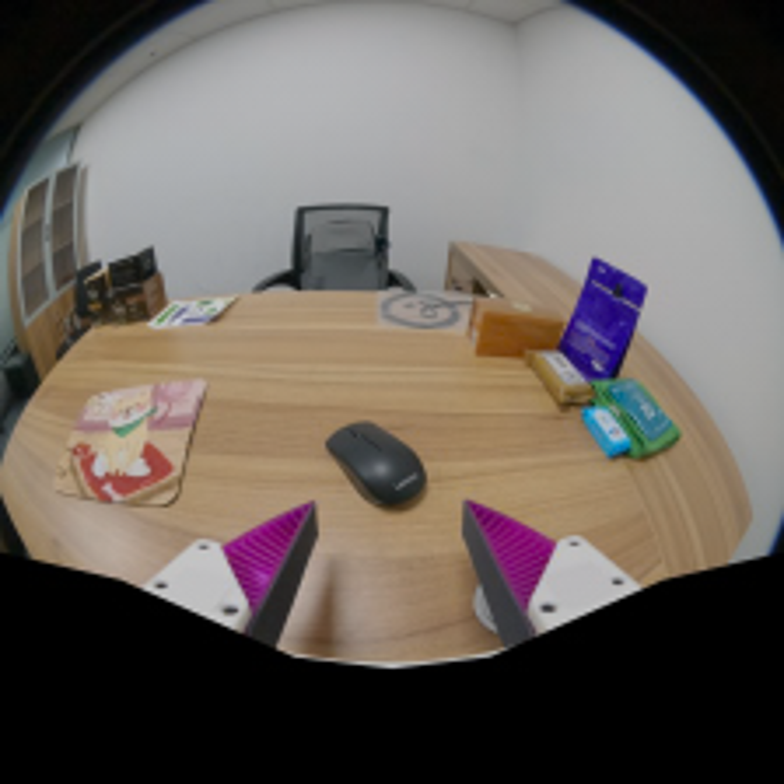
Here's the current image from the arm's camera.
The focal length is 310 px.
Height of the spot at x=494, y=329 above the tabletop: 4.7 cm
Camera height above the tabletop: 24.6 cm
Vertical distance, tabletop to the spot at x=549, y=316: 7.6 cm
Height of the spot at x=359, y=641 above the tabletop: 0.0 cm
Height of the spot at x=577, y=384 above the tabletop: 3.2 cm
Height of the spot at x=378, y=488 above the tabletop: 2.2 cm
